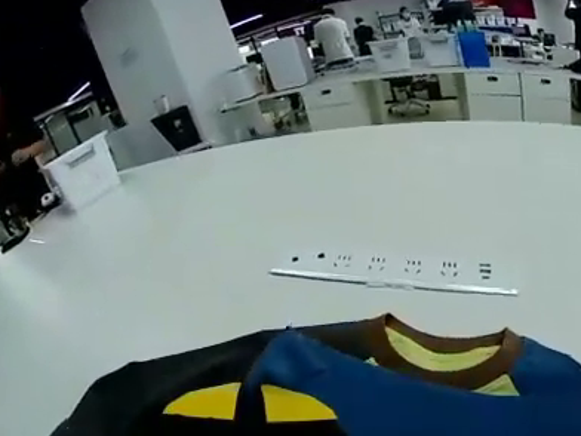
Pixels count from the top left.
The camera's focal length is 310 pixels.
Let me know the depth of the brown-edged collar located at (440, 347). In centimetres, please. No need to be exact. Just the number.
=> 22
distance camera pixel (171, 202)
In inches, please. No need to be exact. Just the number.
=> 29
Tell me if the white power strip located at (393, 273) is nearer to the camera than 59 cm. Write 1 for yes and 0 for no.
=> 1
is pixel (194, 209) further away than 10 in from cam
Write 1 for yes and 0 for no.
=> 1
